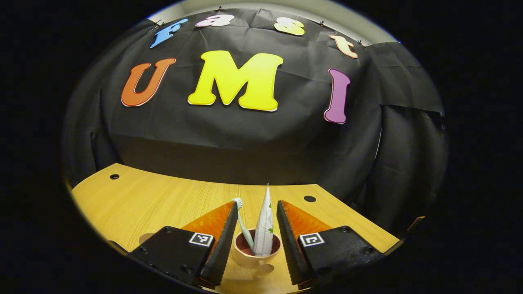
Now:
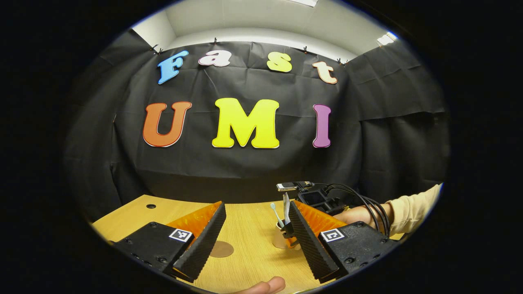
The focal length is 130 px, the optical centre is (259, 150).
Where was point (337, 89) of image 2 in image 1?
[358, 63]
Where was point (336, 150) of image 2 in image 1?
[351, 132]
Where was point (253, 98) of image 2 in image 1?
[249, 51]
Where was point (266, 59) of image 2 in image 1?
[273, 22]
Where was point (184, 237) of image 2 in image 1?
on the gripper
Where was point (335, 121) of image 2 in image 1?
[354, 95]
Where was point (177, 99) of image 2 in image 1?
[162, 57]
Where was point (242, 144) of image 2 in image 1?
[226, 102]
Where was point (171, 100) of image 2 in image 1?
[157, 59]
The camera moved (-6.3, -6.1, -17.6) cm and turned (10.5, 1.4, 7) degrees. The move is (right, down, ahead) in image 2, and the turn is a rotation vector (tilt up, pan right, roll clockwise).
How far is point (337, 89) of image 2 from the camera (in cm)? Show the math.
Match in image 1: (358, 63)
Lens distortion: too large to triangulate
Depth ≈ 71.3 cm
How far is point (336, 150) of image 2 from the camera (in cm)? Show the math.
Match in image 1: (351, 132)
Lens distortion: too large to triangulate
Depth ≈ 71.1 cm
